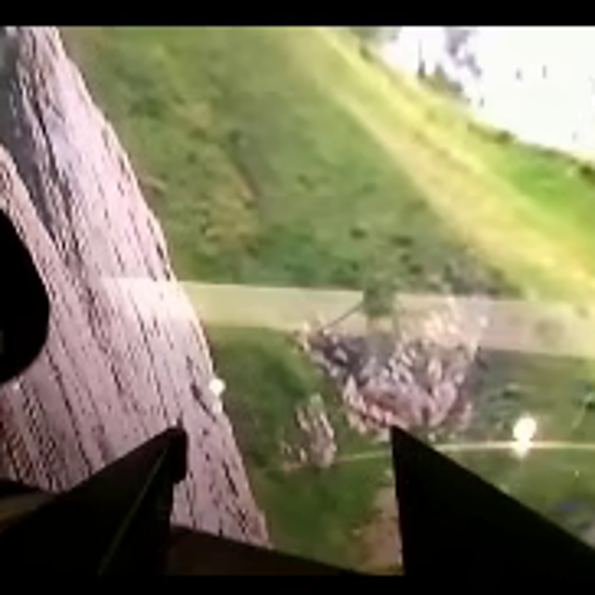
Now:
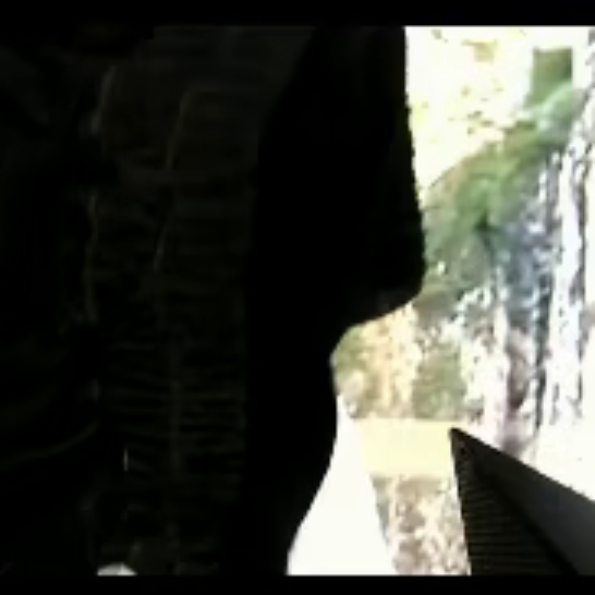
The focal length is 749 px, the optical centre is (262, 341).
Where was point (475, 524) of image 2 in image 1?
on the gripper
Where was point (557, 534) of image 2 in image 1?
on the gripper
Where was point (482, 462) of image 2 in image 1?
on the gripper
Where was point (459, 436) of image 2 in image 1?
on the gripper
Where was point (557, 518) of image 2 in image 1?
on the gripper
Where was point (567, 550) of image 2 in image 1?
on the gripper
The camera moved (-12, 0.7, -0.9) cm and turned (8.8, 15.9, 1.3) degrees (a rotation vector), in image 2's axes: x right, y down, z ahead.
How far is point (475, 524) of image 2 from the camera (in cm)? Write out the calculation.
In image 1: it moves with the camera, so can't triangulate
Depth by eye: about 14.9 cm
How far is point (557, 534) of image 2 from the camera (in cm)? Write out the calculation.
In image 1: it moves with the camera, so can't triangulate
Depth by eye: about 11.5 cm
